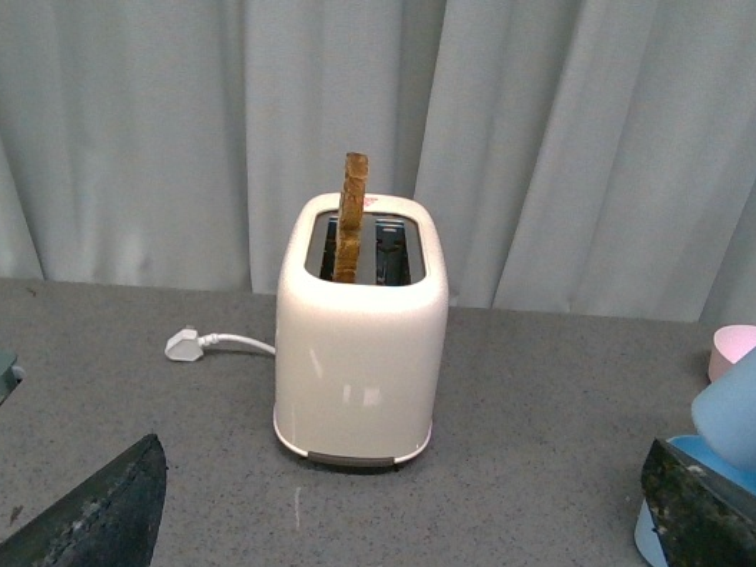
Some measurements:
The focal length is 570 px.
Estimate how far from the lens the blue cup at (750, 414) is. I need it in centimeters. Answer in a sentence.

As far as I can tell, the blue cup at (750, 414) is 35 centimeters from the camera.

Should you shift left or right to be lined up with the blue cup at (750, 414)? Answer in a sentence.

With the gripper as reference, the blue cup at (750, 414) sits to the right.

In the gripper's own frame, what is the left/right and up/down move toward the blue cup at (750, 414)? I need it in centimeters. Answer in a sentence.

It's 24 centimeters to the right and 14 centimeters down in the gripper's frame.

